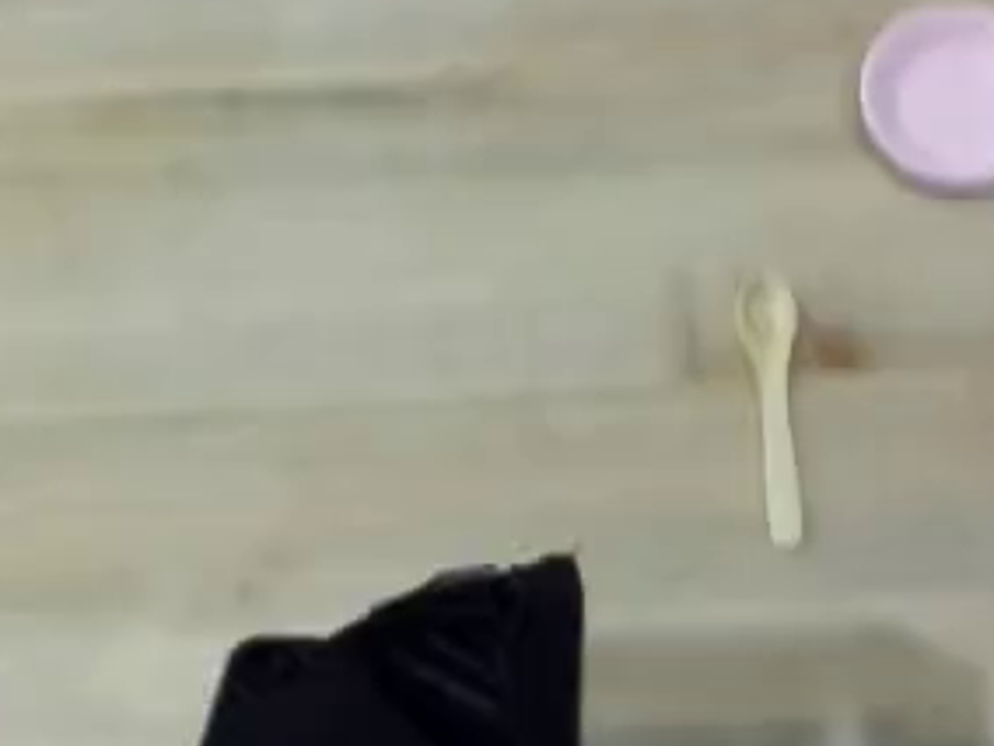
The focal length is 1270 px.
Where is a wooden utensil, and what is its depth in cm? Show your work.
Location: (761, 299)
Edge pixels: (765, 274), (774, 544)
Span in pixels = √((774 − 765)² + (544 − 274)²) = 270 px
Physical span ≈ 10.9 cm
Distance = focal length × physical span / span in pixels = 1270 × 10.9 / 270 = 51.3 cm
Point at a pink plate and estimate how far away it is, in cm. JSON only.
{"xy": [957, 75], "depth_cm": 52.2}
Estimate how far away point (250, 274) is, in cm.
51.5
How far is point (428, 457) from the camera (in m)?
0.503
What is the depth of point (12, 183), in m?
0.522
